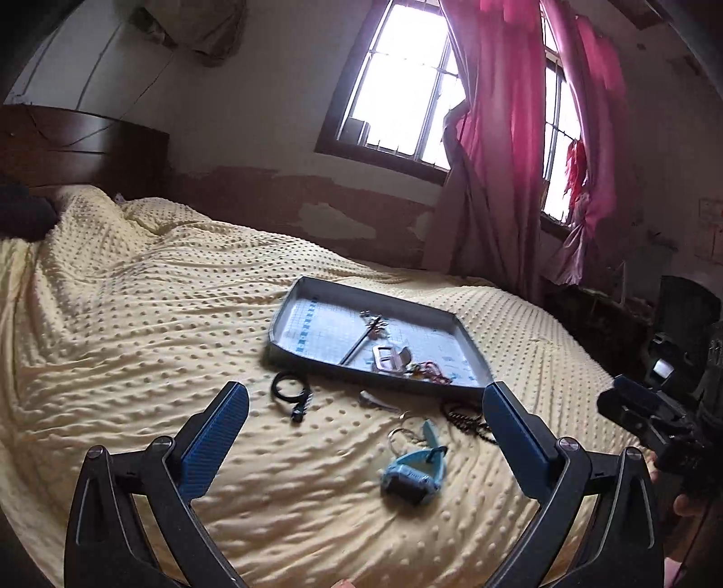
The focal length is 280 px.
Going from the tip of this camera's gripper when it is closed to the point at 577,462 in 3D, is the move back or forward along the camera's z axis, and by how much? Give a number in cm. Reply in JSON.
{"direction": "back", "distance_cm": 8.0}

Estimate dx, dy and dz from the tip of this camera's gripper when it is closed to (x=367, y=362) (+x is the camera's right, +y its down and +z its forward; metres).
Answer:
(0.006, 0.051, 0.279)

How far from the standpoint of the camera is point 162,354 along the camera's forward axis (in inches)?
9.91

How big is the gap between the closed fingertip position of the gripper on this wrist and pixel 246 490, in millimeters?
150

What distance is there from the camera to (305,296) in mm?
537

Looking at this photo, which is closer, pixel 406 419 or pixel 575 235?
pixel 406 419

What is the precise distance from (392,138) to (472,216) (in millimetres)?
573

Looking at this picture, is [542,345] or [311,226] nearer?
[542,345]

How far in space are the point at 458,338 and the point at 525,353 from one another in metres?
0.167

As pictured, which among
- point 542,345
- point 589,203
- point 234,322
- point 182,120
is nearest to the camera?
point 234,322

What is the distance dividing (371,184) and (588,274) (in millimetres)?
1330

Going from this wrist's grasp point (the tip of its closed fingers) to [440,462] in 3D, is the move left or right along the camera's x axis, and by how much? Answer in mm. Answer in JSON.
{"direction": "right", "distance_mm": 80}

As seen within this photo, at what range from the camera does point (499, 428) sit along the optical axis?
8.8cm

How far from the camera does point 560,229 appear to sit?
125.8 cm

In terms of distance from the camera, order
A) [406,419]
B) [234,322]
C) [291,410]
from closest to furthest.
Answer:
1. [291,410]
2. [406,419]
3. [234,322]

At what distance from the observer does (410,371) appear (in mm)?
396

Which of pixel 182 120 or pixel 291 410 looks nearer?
pixel 291 410

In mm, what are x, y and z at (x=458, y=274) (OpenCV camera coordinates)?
(462, -145, 1281)

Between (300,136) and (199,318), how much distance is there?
113.7cm

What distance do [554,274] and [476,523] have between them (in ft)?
4.780

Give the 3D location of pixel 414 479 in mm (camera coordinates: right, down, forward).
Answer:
(46, 157, 211)

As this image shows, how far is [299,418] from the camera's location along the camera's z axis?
0.860 ft

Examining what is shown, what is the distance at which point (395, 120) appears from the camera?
122.0 centimetres

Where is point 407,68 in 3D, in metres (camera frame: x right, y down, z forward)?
(0.243, -1.300, 1.102)

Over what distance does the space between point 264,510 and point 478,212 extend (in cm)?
135.4

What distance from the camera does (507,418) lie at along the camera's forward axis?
83 mm

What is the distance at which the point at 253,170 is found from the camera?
3.857 ft
